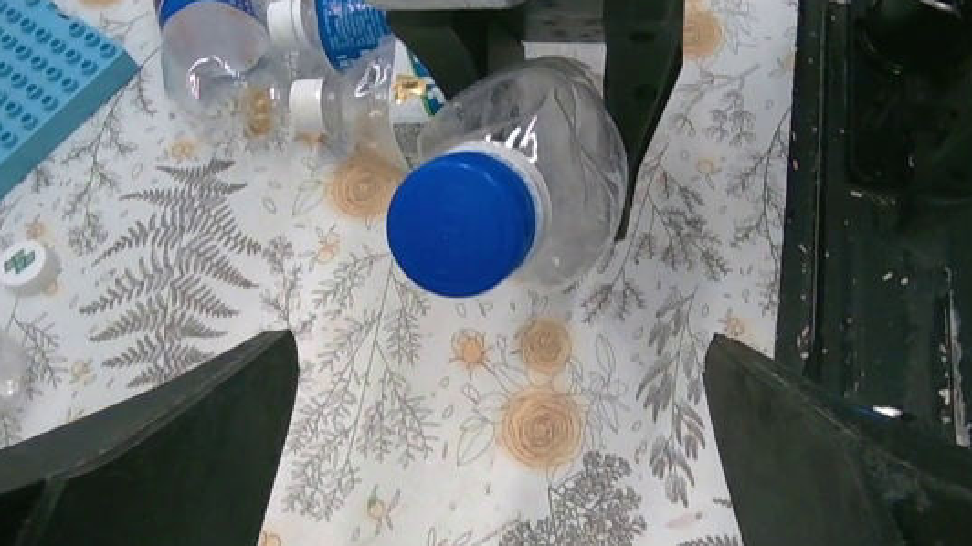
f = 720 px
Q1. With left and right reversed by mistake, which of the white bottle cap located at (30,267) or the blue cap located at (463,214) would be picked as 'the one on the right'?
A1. the white bottle cap

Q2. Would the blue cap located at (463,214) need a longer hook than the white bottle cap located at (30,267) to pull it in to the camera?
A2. no

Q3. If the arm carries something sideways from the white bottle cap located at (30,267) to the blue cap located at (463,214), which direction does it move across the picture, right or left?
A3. right

